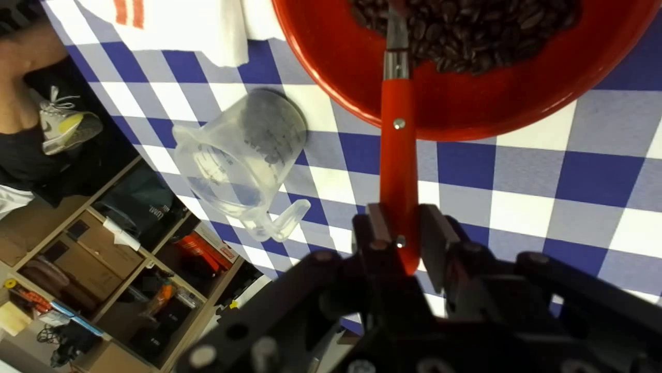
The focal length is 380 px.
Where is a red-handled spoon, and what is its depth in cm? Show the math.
Position in the image: (398, 156)
Edges: (381, 140), (416, 139)
Span in pixels = sqrt((416 - 381)^2 + (140 - 139)^2) = 35 px
Physical span: about 1.5 cm
Depth = focal length * physical span / span in pixels = 380 * 1.5 / 35 = 16.3 cm
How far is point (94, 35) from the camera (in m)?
0.36
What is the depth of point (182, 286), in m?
2.08
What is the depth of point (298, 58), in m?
0.22
